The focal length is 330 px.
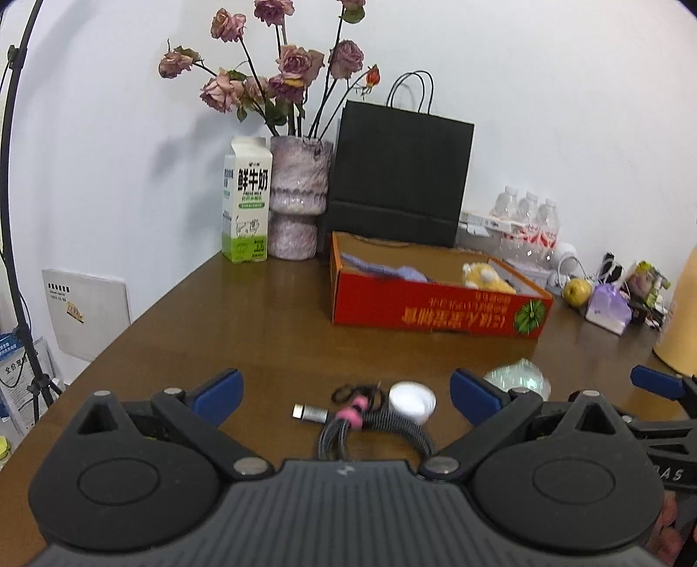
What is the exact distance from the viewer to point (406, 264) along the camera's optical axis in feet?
2.065

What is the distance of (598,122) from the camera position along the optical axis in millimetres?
613

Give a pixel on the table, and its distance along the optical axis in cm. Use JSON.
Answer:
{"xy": [270, 332], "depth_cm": 37.7}

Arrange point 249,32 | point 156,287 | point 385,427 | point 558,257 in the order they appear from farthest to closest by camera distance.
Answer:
point 156,287 → point 558,257 → point 249,32 → point 385,427

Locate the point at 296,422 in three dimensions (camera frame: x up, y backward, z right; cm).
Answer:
(-10.7, -24.8, -4.2)

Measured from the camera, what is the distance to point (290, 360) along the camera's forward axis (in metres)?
0.330

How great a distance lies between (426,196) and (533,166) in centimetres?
34.7

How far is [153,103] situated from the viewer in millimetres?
615

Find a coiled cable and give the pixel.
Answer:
(370, 425)

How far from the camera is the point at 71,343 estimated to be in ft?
2.800

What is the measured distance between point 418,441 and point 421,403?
42 mm

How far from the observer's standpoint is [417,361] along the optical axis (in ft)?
1.182

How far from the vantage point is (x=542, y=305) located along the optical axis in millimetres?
425

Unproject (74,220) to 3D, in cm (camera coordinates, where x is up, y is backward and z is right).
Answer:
(21.3, -71.3, -83.0)

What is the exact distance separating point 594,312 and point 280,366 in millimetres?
643

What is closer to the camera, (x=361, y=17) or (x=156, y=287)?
(x=361, y=17)

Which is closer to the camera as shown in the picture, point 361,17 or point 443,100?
point 361,17

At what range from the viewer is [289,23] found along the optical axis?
21.98 inches

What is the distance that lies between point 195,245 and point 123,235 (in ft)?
0.791
